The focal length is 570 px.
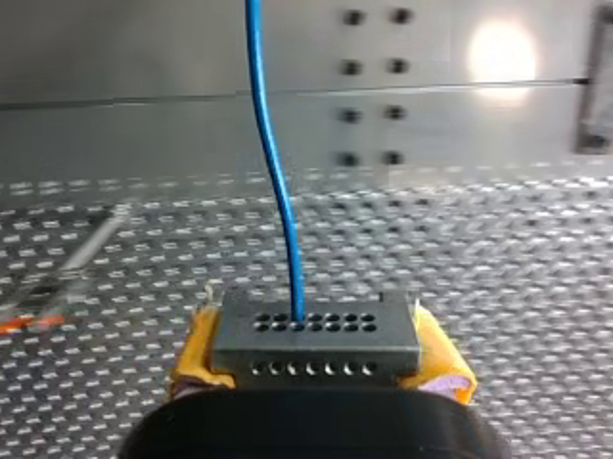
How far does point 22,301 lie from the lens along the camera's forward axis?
0.277 meters

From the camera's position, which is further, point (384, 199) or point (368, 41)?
point (384, 199)

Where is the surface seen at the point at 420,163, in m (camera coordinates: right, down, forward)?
(0.080, -0.046, 0.405)

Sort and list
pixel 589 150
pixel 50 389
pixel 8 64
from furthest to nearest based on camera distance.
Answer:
pixel 50 389 > pixel 589 150 > pixel 8 64

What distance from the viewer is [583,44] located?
38.4 cm

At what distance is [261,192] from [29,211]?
0.162 meters

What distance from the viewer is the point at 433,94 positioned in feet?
1.280

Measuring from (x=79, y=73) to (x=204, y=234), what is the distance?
5.22 inches

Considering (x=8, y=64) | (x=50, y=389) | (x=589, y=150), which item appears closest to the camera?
(x=8, y=64)

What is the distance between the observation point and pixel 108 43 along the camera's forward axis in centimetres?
37.2

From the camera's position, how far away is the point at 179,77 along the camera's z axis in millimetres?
381

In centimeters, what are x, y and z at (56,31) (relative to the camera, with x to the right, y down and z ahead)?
(-15.8, -12.5, 36.9)

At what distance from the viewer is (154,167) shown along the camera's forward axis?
39.8 cm

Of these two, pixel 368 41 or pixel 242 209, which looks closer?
pixel 368 41

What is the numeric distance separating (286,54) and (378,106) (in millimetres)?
70

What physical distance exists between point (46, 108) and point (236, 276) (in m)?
0.171

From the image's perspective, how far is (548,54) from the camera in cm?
38.5

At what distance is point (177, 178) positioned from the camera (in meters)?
0.401

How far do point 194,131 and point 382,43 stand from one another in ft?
0.449

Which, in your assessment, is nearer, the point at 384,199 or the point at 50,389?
the point at 384,199

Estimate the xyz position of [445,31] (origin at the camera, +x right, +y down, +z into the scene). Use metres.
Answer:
(0.090, -0.128, 0.378)

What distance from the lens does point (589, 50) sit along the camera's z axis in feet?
1.265
